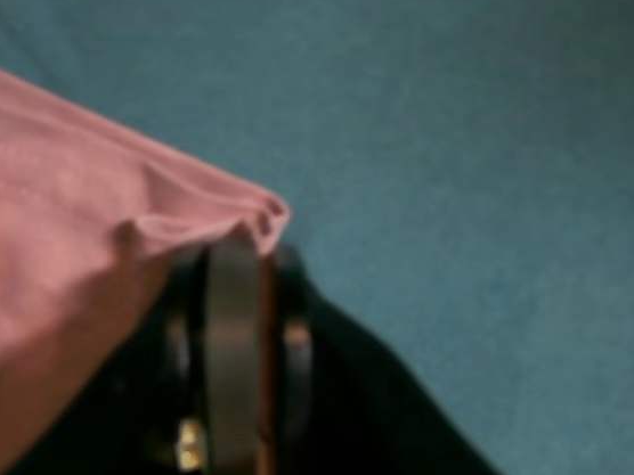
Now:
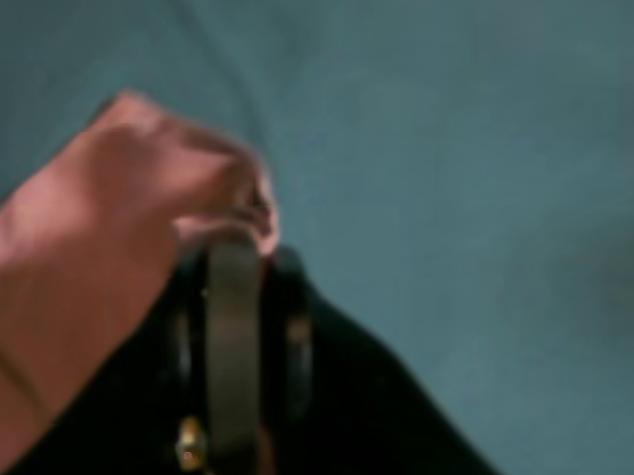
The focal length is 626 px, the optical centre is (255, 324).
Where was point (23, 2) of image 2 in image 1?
out of view
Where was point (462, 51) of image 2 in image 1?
out of view
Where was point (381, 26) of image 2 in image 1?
out of view
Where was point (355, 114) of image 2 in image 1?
out of view
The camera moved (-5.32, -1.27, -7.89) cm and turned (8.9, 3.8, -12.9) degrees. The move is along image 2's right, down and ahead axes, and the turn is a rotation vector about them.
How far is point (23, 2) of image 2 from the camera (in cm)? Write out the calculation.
Match in image 1: out of view, so can't triangulate
Depth by eye ~ 20.3 cm
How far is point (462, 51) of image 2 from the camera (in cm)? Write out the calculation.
Match in image 1: out of view, so can't triangulate
Depth by eye ~ 18.2 cm
